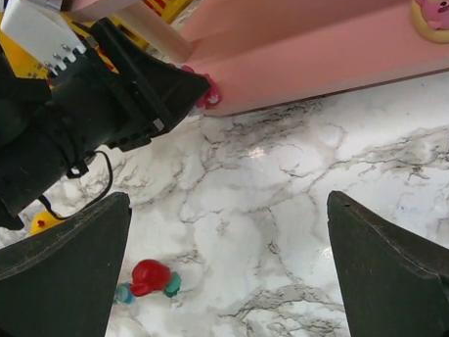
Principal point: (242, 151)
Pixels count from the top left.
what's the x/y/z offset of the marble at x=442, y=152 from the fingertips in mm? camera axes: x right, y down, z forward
(160, -19, 144)

